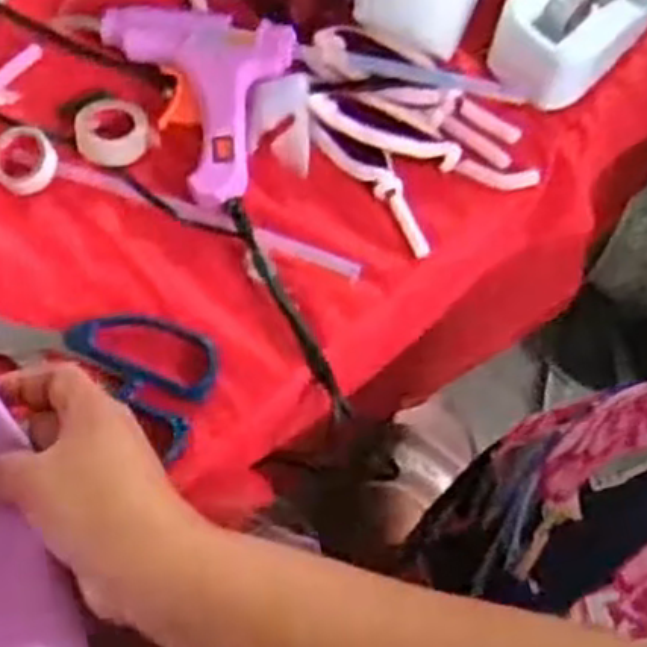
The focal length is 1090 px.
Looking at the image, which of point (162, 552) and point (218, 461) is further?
point (218, 461)

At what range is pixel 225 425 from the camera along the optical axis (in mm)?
520

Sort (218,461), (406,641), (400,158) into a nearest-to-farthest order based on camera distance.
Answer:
(406,641) → (218,461) → (400,158)

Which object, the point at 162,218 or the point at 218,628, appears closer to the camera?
the point at 218,628

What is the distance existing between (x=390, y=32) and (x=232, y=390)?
0.204 m

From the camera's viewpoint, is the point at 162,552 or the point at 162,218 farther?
the point at 162,218

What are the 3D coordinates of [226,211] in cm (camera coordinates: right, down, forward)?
(-4.9, -5.6, 54.5)

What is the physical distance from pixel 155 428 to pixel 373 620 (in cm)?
15.8

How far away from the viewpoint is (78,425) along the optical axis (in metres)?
0.445

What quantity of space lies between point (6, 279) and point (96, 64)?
0.420 ft

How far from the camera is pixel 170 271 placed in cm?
54.8

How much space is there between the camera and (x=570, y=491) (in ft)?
1.833

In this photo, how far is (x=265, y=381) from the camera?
536mm

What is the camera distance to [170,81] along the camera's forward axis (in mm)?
578

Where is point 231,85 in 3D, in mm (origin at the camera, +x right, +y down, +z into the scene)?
(-48, -122, 565)

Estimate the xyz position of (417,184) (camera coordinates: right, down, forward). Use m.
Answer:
(0.048, -0.071, 0.572)

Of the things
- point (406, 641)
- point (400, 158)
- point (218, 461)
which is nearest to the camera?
point (406, 641)

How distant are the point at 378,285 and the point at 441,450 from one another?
0.498 metres

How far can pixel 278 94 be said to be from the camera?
57.2 cm

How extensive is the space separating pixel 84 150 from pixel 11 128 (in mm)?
39

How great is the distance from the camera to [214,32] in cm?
57.8

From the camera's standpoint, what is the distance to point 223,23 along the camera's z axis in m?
0.584

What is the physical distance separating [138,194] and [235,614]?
24.5 centimetres
